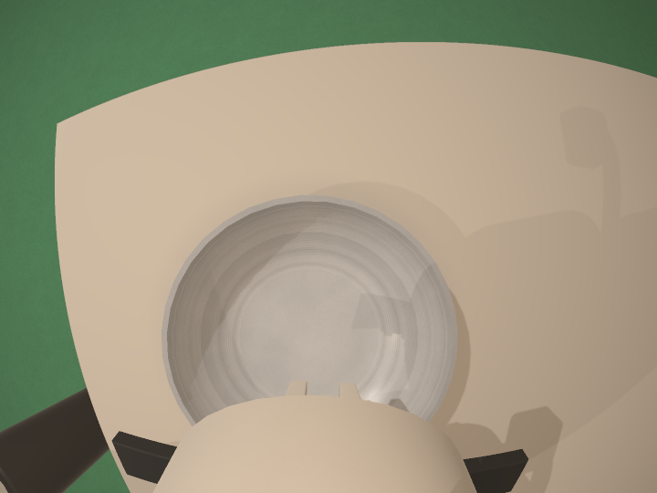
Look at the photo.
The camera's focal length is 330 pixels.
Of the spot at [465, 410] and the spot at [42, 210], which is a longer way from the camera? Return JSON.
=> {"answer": "spot at [42, 210]"}
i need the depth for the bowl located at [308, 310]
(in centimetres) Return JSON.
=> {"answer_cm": 18.0}
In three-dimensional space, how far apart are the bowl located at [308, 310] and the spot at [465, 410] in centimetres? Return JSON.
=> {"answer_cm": 12.8}
